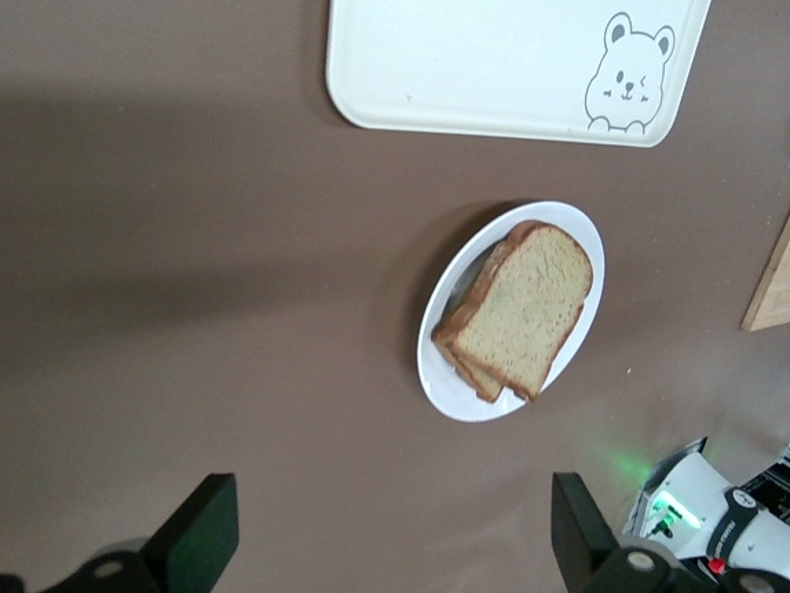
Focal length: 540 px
Is the gap between the fingertips and the bread near (518, 311) smaller than 400mm?
Options: Yes | No
Answer: Yes
What is the projected distance from the fingertips to the plate near (454, 399) along the approach direction?
Options: 1393mm | 864mm | 536mm | 333mm
Answer: 333mm
Measure the sideways offset of the plate near (454, 399) from the jaws.
Options: left 33mm | right 33mm
Answer: right 33mm
